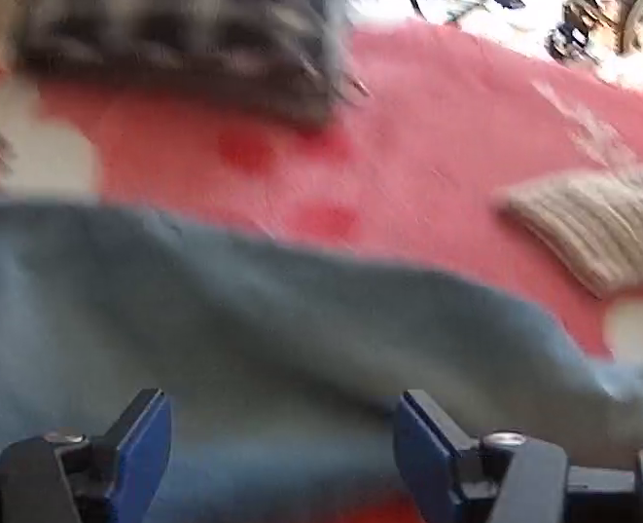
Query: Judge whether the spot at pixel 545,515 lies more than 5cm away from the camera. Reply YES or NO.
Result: YES
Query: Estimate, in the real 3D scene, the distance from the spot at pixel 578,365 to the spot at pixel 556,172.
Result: 31.5cm
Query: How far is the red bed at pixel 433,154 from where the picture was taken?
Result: 56.4cm
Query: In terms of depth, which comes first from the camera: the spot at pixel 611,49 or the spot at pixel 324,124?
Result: the spot at pixel 324,124
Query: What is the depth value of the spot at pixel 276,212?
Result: 45.7cm
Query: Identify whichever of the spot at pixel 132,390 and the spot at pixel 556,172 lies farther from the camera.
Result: the spot at pixel 556,172
